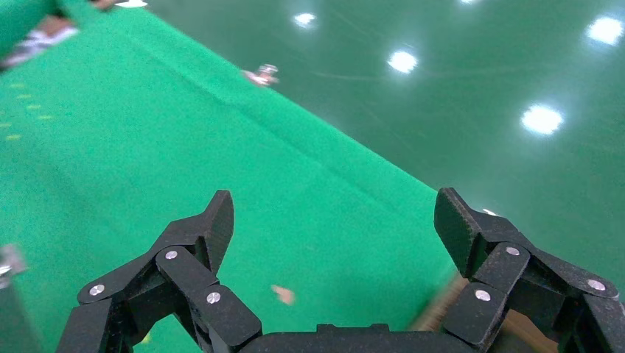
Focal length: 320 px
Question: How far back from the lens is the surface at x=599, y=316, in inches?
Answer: ~3.1 in

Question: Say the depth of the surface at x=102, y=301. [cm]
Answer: ~8.3 cm

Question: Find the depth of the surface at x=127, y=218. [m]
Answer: ~0.549 m

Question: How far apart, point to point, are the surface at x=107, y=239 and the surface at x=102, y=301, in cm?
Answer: ~54.2 cm

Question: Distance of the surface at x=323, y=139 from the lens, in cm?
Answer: ~56.6 cm

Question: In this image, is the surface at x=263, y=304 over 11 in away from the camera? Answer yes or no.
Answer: yes

